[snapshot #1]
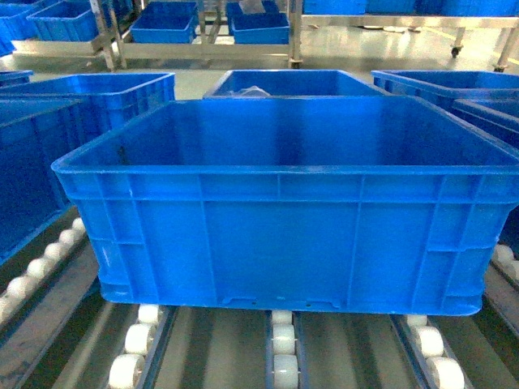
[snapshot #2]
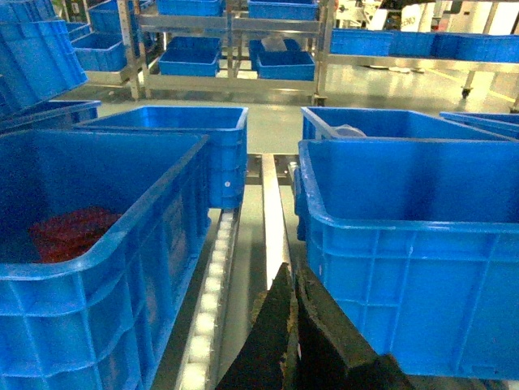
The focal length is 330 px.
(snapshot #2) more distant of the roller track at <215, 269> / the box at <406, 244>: roller track
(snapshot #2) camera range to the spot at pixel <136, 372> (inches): 10.5
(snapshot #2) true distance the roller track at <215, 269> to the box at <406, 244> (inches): 12.0
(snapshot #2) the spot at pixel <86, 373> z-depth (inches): 8.6
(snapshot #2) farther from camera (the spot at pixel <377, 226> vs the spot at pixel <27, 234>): spot at pixel <27, 234>
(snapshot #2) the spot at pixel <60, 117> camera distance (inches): 31.6
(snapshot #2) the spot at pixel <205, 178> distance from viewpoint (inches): 22.9
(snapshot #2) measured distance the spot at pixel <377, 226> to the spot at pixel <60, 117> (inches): 33.1
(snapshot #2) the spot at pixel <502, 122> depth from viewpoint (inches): 30.0
